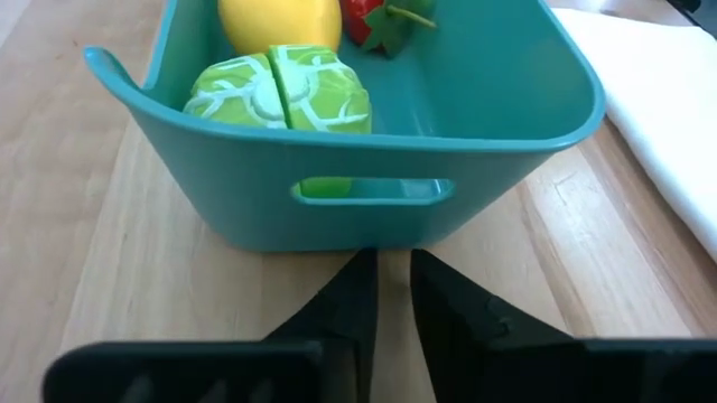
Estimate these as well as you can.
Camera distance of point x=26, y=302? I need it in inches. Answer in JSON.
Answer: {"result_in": 3.4}
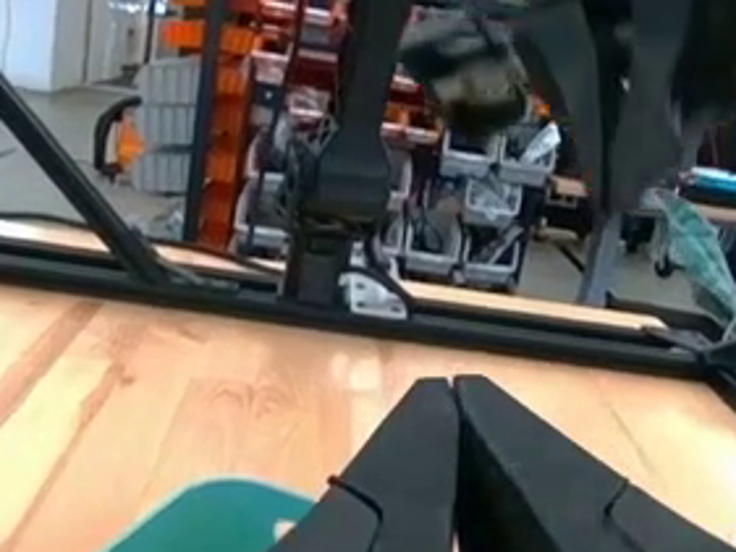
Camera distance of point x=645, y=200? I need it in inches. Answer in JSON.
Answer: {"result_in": 11.1}
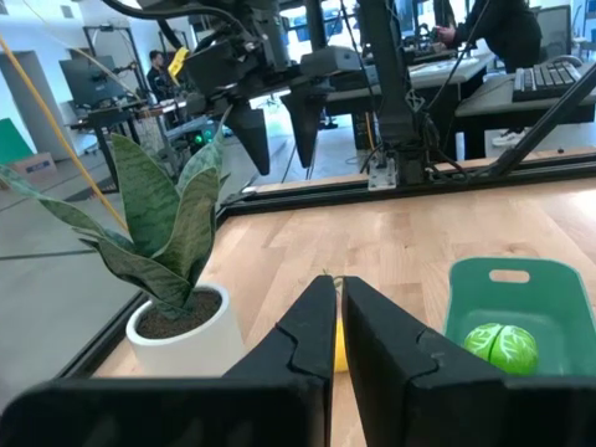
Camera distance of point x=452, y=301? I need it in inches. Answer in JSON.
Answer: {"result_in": 14.7}
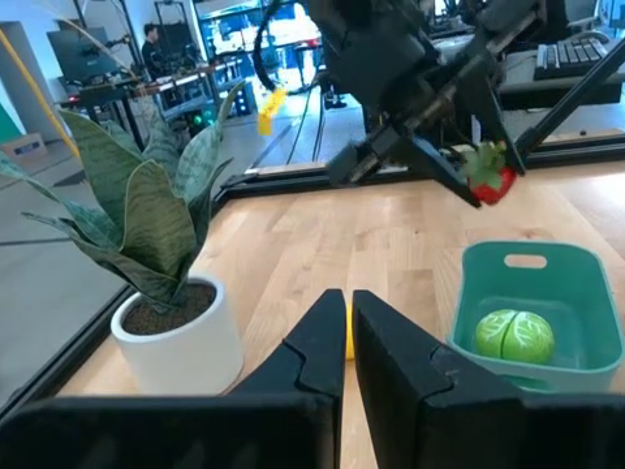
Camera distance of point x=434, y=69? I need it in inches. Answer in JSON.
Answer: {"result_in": 11.0}
